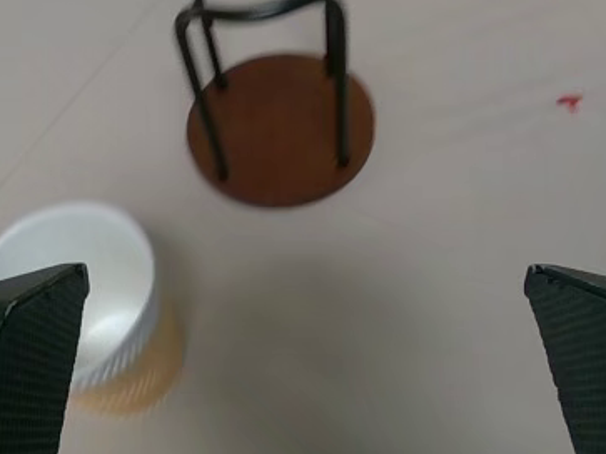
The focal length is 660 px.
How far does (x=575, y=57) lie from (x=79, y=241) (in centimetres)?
28.1

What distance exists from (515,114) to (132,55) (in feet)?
0.748

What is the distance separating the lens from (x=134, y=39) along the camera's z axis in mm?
413

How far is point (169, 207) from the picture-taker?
351 mm

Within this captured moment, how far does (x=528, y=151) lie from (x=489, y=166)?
0.021m

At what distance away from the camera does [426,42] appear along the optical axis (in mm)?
388

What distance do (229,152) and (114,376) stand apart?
0.151 metres

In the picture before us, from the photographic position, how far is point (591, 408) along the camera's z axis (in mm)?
91

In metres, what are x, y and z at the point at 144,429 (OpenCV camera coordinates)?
(-0.072, 0.092, 0.291)

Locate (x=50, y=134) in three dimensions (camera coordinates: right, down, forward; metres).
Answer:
(-0.153, -0.056, 0.387)

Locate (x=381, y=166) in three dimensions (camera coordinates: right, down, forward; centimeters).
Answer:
(4.0, -3.2, 34.9)

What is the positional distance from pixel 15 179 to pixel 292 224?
17.0 centimetres

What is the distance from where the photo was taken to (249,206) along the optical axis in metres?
0.346

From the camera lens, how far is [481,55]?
1.246ft

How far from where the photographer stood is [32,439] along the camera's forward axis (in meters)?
0.076

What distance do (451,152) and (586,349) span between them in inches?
10.44

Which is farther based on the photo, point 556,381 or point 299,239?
point 299,239

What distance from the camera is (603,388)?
88mm

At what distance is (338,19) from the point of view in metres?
0.323
